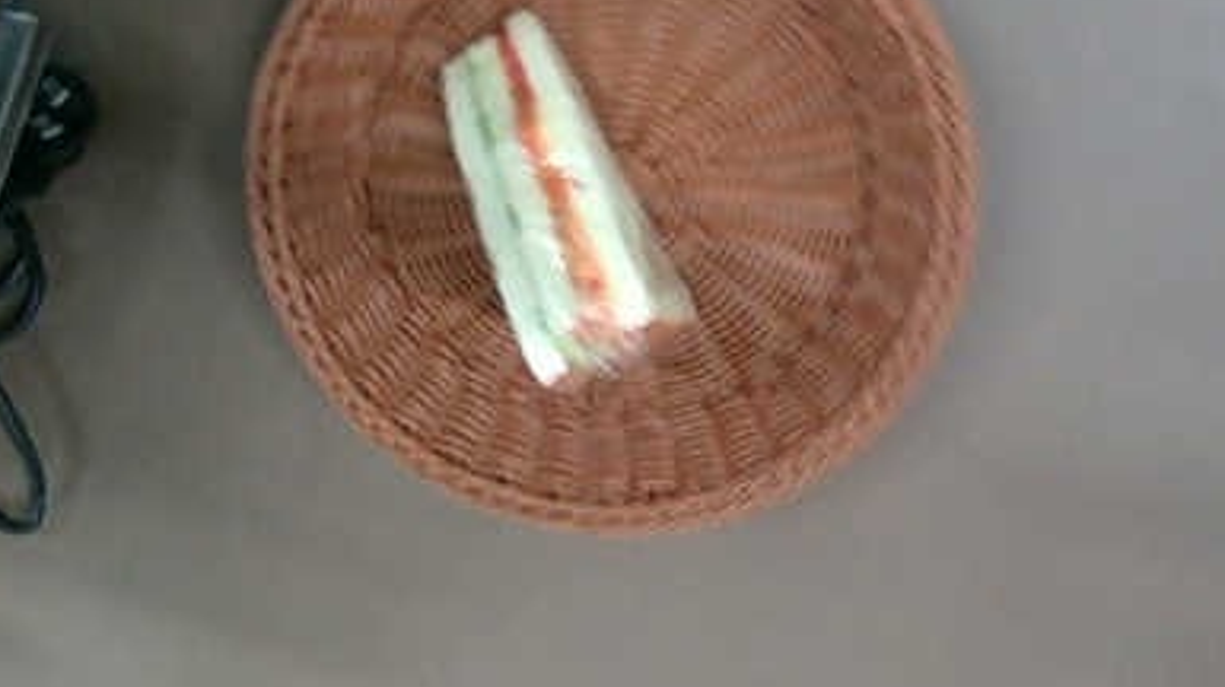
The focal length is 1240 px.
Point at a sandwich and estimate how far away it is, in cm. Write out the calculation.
Location: (564, 201)
Edge pixels: (479, 234), (615, 163)
Size in pixels = √((615 − 479)² + (234 − 163)²) = 153 px
Physical size ≈ 5.8 cm
Distance from the camera = focal length × physical size ÷ size in pixels = 1240 × 5.8 ÷ 153 = 47.0 cm
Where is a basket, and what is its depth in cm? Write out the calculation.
Location: (797, 262)
Edge pixels: (246, 179), (972, 179)
Size in pixels = 972 − 246 = 726 px
Physical size ≈ 29.5 cm
Distance from the camera = focal length × physical size ÷ size in pixels = 1240 × 29.5 ÷ 726 = 50.4 cm
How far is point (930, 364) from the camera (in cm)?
56.9
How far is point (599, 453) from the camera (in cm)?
54.5
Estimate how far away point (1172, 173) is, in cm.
54.5
